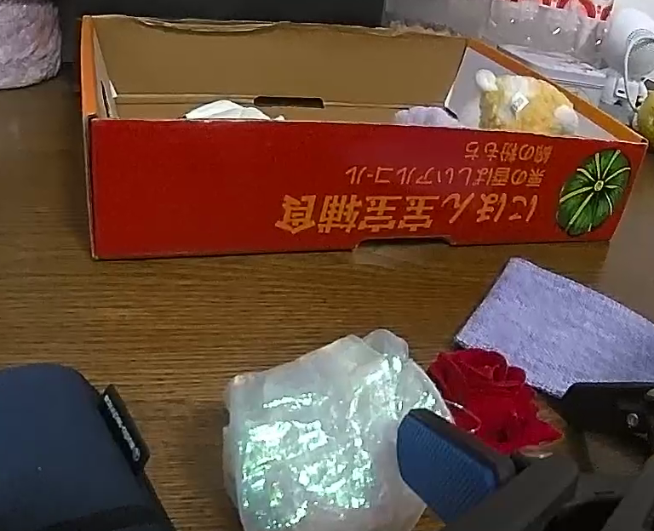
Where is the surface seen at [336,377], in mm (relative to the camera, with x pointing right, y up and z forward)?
(3, -29, 167)

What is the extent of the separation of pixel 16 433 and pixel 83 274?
4.95 inches

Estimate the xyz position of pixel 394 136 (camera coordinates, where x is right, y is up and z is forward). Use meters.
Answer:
(0.033, 0.060, 0.294)

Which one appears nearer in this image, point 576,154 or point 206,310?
point 206,310

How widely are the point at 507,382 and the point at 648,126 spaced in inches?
20.11

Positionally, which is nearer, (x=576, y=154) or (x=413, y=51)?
(x=576, y=154)

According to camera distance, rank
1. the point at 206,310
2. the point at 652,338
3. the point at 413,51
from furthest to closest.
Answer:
1. the point at 413,51
2. the point at 652,338
3. the point at 206,310

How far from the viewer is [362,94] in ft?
1.736

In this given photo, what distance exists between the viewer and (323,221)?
1.019ft

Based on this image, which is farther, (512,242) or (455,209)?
(512,242)

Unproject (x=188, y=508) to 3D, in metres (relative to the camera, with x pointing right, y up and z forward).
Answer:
(-0.041, -0.076, 0.184)

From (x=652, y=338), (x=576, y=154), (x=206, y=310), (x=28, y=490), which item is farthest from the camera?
(x=576, y=154)

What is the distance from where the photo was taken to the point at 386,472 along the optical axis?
0.480 ft

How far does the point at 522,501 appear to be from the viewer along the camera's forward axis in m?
0.086

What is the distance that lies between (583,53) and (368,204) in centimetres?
48.3

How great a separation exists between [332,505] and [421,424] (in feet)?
0.097

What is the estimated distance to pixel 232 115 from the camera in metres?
0.446

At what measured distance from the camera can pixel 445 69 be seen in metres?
0.543

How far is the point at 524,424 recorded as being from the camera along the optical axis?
0.671 ft

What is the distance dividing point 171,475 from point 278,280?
0.408ft

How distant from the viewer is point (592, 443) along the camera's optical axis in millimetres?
235

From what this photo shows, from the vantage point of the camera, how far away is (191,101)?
0.478 meters

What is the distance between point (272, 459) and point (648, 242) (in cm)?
36.8
